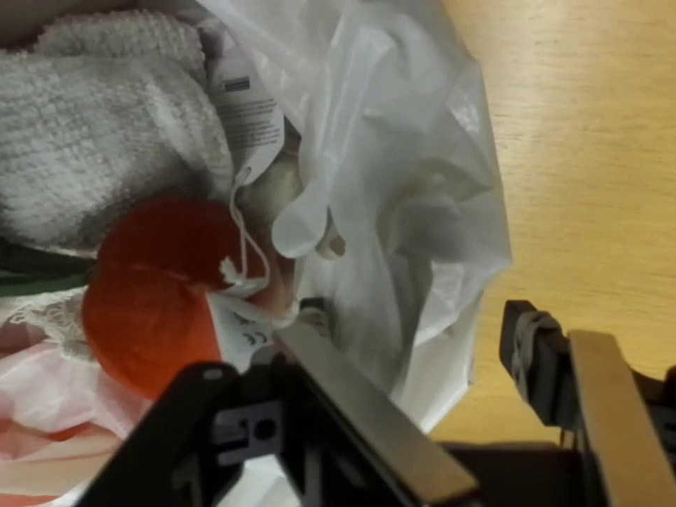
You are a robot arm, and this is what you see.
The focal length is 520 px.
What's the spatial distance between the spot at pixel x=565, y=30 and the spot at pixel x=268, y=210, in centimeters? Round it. They're about 14 centimeters apart.
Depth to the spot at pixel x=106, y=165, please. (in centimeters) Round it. 18 centimeters.
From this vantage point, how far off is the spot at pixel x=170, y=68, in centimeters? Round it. 18 centimeters.
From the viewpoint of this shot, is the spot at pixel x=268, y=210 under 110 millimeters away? No.
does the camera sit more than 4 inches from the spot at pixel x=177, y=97 Yes.
